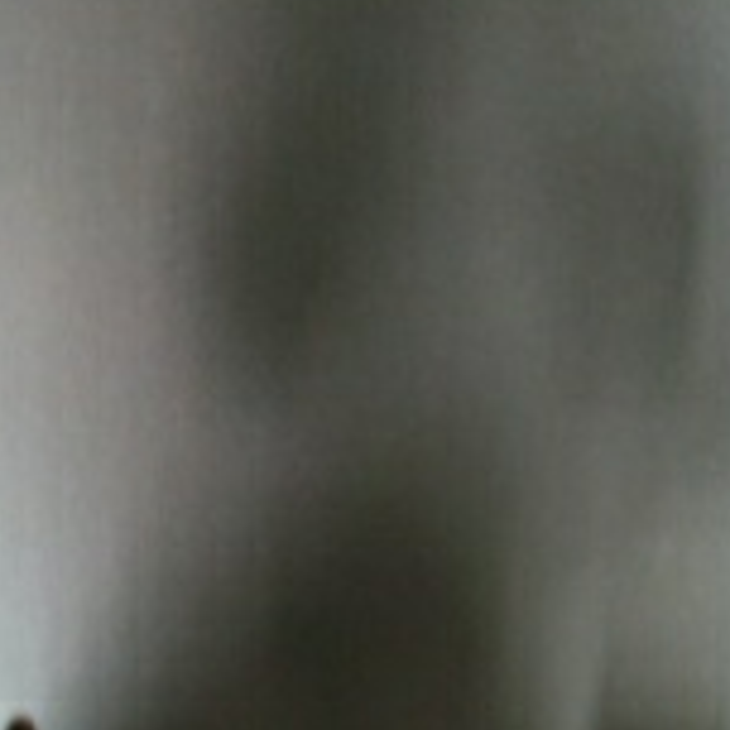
Q: In three-dimensional space, how far apart are the surface at (333, 434) and the surface at (98, 103)? A rough figure will do. Reply in plain English.
A: The 3D distance between the surface at (333, 434) and the surface at (98, 103) comes to 4 cm.
Q: Is the surface at (333, 434) less than 8 cm away from where the picture was taken? (Y/N)
A: N.
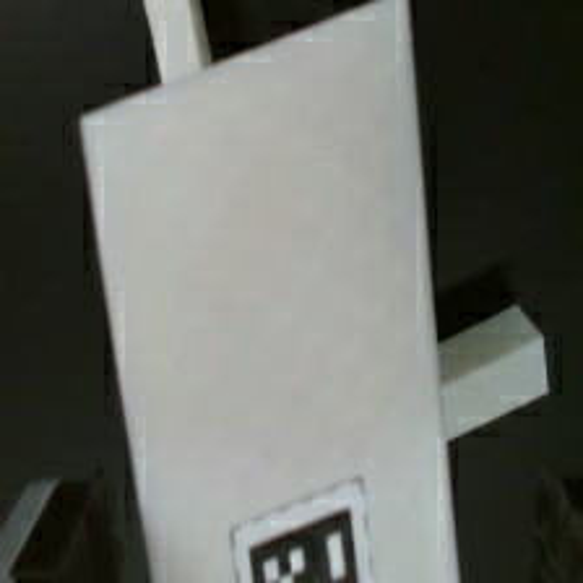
Q: In three-dimensional space, how far apart are the surface at (55, 201) and the surface at (342, 204)? A rough figure will do. Reply in plain English.
A: The 3D distance between the surface at (55, 201) and the surface at (342, 204) comes to 22 cm.
Q: Is the surface at (206, 188) less than 10 cm away from where the picture was taken? (Y/N)
A: Y.
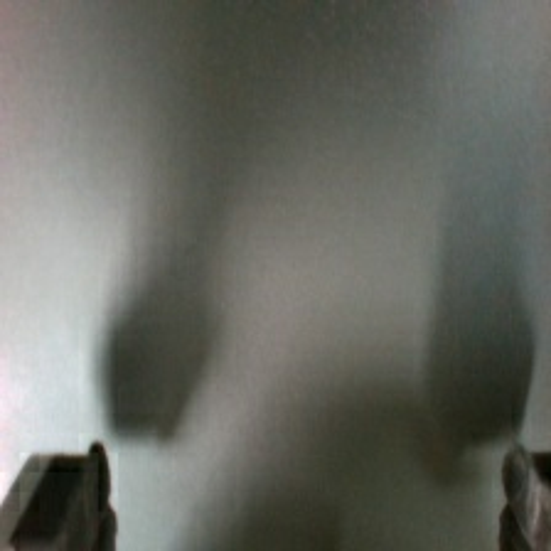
Q: In three-dimensional space, how far apart are the surface at (254, 421) and the surface at (20, 75)? A rough figure will do. Reply in plain English.
A: The 3D distance between the surface at (254, 421) and the surface at (20, 75) comes to 6 cm.
Q: Is the surface at (254, 421) less than 4.4 cm away from where the picture was taken? (Y/N)
A: N.
